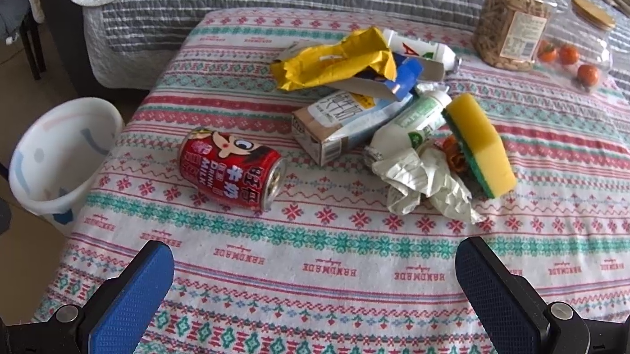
Which way, left or right, should the grey carton near (344, 125) be dragged across the image to reach the yellow-green sponge near (481, 146)? Format: JSON
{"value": "right"}
in the frame, does the red milk can near (231, 169) sit left or right of the white-green bottle near (411, 125)? Format: JSON
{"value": "left"}
The spot occupied by the yellow wrapper near (335, 60) is where the white bin near (62, 161) needs to end up; what move in the camera's left/right, up/down and forward/back directions gets it there? (Unit: m) Count left and down and forward as positive. Format: JSON
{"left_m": -0.446, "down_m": -0.121, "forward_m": -0.087}
The white bin near (62, 161) is fixed in place. Closer to the camera or farther from it: which way does the yellow-green sponge near (481, 146) have to go to reach it? Format: JSON
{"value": "farther"}
relative to the yellow-green sponge near (481, 146), is the yellow wrapper near (335, 60) down or up in the photo
Format: JSON
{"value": "up"}
If the red milk can near (231, 169) is the reference, is the white bin near (62, 161) closer to the camera or farther away? Format: JSON
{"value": "farther"}
is the yellow wrapper near (335, 60) down or up from the grey carton near (344, 125) in the photo? one word answer
Format: JSON
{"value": "up"}
Toward the white-green bottle near (411, 125), does the yellow wrapper near (335, 60) need to move up or down in the image? Format: JSON
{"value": "down"}
